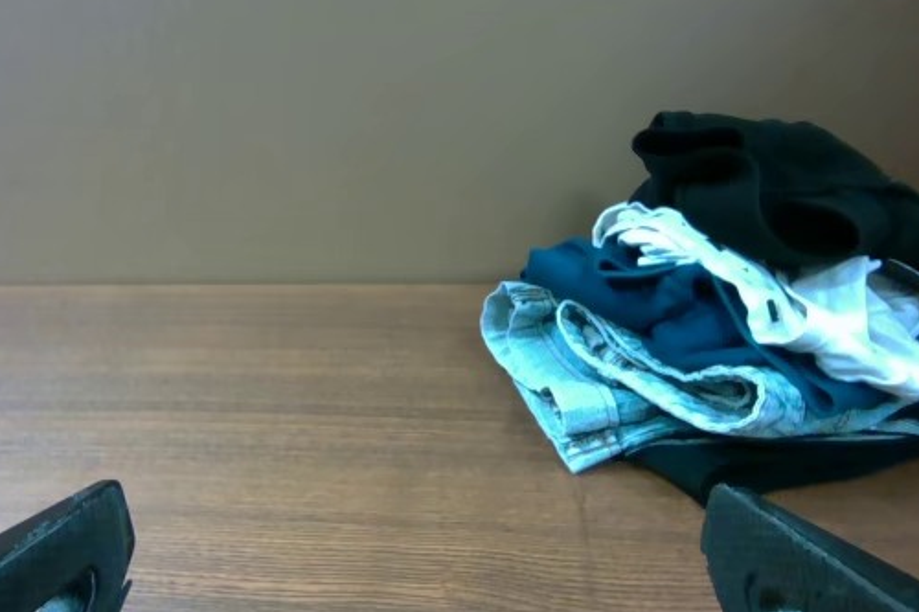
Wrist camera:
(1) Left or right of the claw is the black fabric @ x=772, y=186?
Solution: right
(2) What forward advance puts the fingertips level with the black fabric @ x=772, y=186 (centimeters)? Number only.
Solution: 27.8
